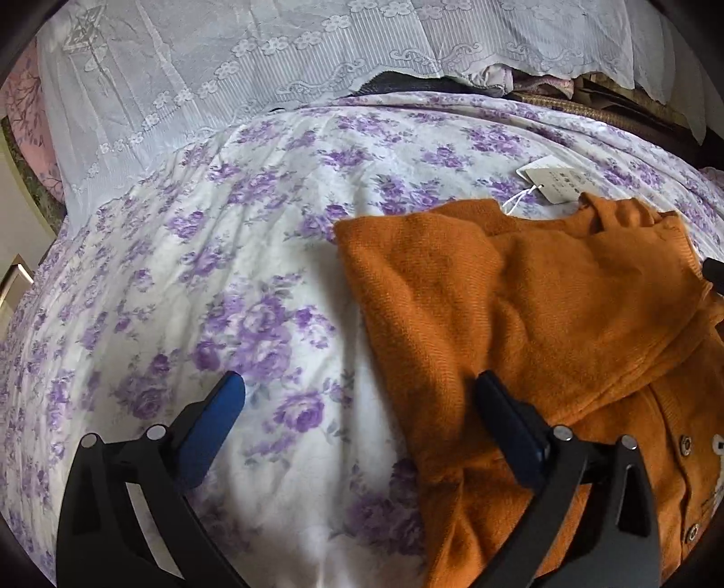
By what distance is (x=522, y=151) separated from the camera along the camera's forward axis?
0.237 meters

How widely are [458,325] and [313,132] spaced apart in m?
0.288

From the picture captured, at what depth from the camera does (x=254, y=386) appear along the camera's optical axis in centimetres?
11.4

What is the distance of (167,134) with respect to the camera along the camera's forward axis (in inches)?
17.03

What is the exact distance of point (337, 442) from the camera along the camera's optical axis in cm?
10.0

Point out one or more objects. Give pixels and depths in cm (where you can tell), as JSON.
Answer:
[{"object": "orange sweater", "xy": [521, 308], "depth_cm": 11.9}, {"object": "purple-flowered bedsheet", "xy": [226, 281], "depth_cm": 16.2}, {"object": "white lace cloth", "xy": [226, 68]}, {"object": "paper tag", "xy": [554, 183], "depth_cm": 19.7}]

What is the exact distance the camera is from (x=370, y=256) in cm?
12.7

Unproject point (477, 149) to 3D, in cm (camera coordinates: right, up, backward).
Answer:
(12.7, 15.7, -24.8)

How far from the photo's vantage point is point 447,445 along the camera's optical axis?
0.279ft

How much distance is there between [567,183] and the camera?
7.69 inches

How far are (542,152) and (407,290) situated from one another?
0.897ft

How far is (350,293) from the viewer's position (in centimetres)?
14.3

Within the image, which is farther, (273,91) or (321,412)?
(273,91)

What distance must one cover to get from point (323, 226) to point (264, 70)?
0.465 m

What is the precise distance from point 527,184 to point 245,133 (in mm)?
381

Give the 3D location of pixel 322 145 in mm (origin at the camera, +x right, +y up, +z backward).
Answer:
(-37, 161, -263)

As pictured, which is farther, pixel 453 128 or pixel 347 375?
pixel 453 128

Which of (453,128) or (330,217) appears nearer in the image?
(330,217)
